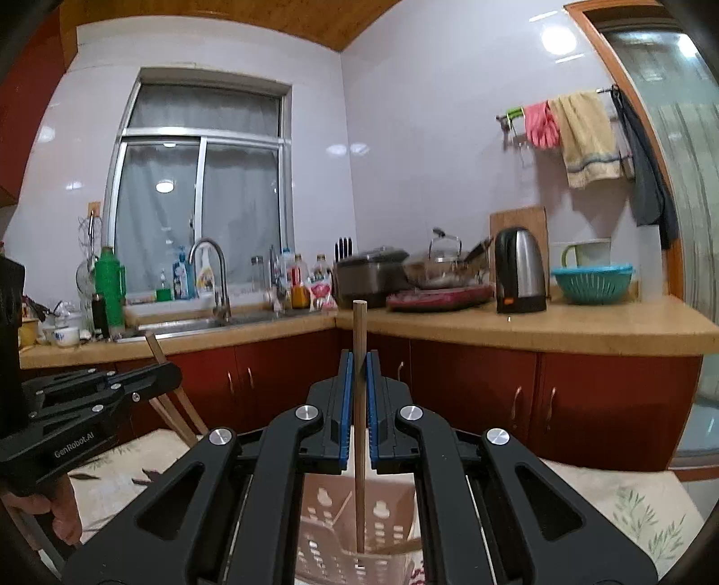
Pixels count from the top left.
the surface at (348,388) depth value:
3.7 in
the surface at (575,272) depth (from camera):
22.9 in
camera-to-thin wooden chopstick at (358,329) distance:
4.7 in
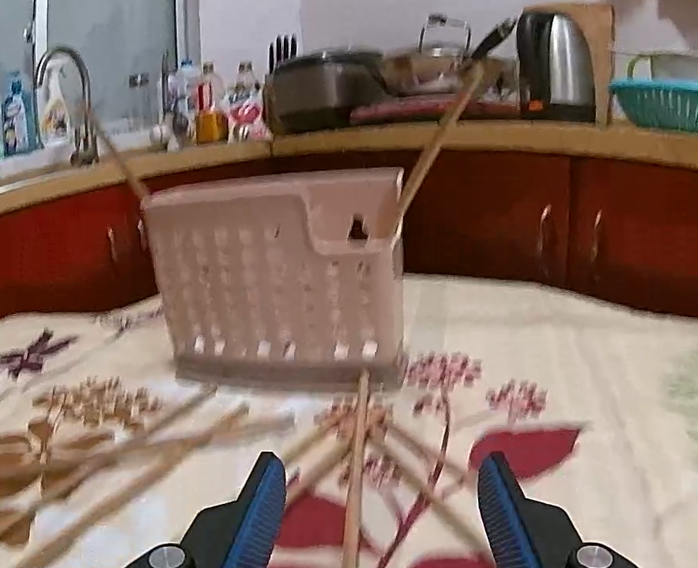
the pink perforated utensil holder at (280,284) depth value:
12.6 in
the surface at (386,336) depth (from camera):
12.8 in
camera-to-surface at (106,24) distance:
55.5 in
